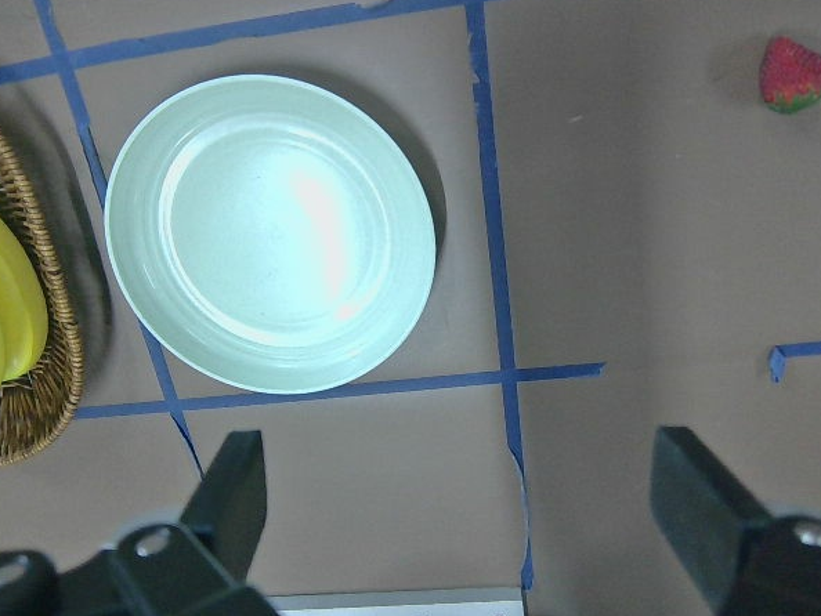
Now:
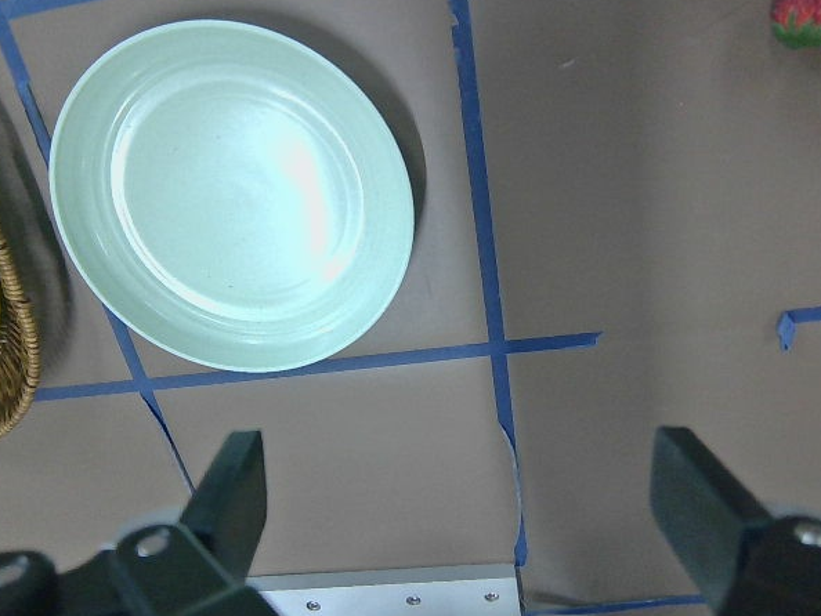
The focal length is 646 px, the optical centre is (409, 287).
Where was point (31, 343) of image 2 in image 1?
[76, 362]
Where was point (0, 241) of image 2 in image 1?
[56, 267]
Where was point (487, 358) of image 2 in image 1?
[498, 385]
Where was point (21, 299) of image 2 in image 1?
[70, 321]
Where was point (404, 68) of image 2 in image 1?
[429, 119]
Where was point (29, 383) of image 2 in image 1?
[71, 400]
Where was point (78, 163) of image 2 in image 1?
[130, 198]
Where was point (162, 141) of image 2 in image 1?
[207, 180]
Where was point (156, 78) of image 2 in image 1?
[206, 124]
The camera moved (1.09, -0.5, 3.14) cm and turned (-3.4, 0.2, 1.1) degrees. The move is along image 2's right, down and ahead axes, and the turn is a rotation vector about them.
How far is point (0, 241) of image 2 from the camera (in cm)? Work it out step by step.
In image 1: (56, 267)
Lens distortion: small
Corrected for the turn = (56, 267) rotated by (3.4, -0.2, -1.1) degrees = (51, 235)
Shift in x = 51 - 0 = 51 px
Pixels from centre = 51 - 409 = -358 px
Depth = (focal length * move right - pixels from centre * move ahead) / shift = (646 * 1.09 - (-358) * 3.14) / 51 = (704.14 - (-1124.12)) / 51 = 1828.26 / 51 = 35.8 cm
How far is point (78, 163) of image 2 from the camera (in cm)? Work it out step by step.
In image 1: (130, 198)
Lens distortion: small
Corrected for the turn = (130, 198) rotated by (3.4, -0.2, -1.1) degrees = (123, 164)
Shift in x = 123 - 78 = 45 px
Pixels from centre = 123 - 409 = -286 px
Depth = (focal length * move right - pixels from centre * move ahead) / shift = (646 * 1.09 - (-286) * 3.14) / 45 = (704.14 - (-898.04)) / 45 = 1602.18 / 45 = 35.6 cm
